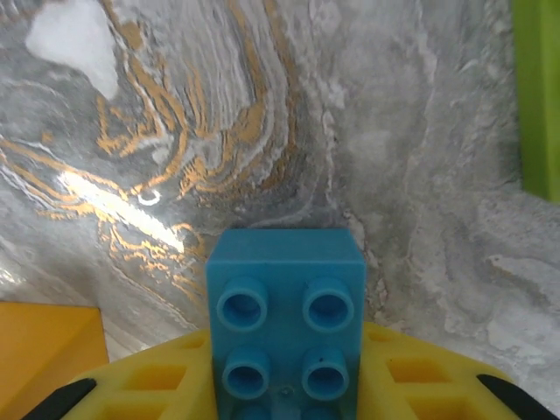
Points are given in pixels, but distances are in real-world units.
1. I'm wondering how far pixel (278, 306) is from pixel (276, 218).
2.3 cm
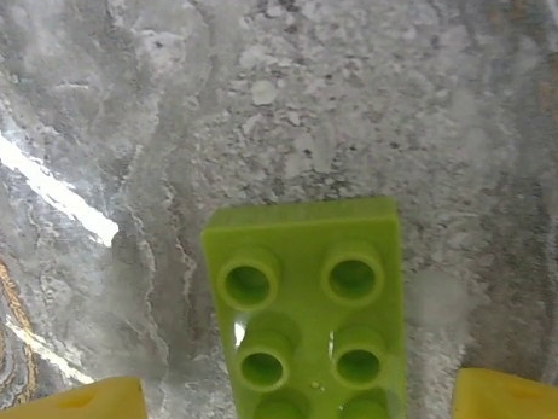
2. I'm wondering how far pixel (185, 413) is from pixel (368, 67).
8.1 cm
